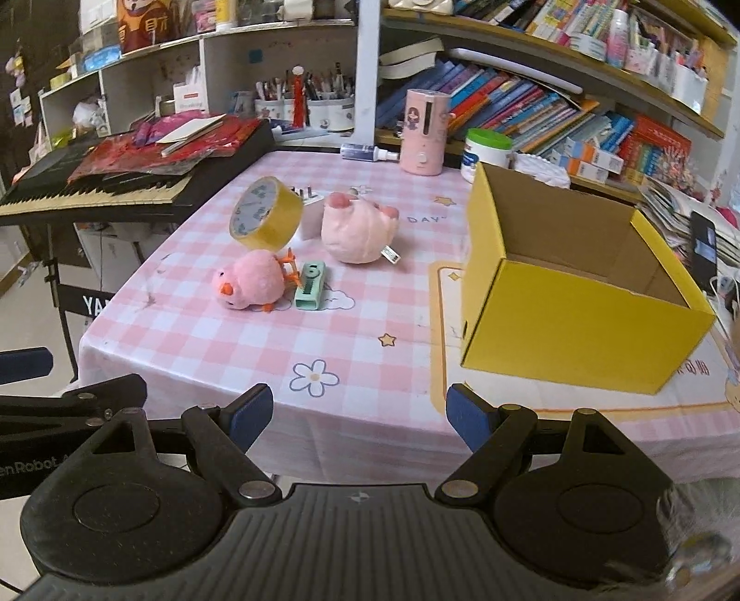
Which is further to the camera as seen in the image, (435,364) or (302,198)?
(302,198)

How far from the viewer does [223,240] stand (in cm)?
42.7

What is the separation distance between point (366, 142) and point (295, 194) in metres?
0.363

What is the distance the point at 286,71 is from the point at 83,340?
889mm

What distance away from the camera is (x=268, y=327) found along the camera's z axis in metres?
0.317

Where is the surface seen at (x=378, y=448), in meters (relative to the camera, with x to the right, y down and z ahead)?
(0.018, 0.115, 0.264)

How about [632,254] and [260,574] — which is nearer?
[260,574]

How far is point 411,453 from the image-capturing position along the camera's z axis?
0.262 meters

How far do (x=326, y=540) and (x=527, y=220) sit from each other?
1.433ft

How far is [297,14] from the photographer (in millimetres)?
456

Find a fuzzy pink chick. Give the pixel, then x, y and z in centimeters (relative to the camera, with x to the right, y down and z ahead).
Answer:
(252, 285), at (-9.6, -2.0, 31.0)

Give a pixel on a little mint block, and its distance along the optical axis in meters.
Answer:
(311, 287), 0.339 meters

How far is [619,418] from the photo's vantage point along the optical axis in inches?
9.68

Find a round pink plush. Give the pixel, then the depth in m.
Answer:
(359, 234), 0.349 m

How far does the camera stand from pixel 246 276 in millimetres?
308

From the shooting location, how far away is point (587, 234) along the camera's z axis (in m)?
0.377

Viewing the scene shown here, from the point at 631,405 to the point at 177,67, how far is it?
1.355 metres

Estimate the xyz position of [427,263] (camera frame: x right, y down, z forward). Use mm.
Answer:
(84, -52, 404)

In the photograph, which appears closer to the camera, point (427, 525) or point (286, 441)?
point (427, 525)

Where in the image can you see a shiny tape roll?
(266, 214)

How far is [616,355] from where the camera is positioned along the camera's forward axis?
23.7 cm
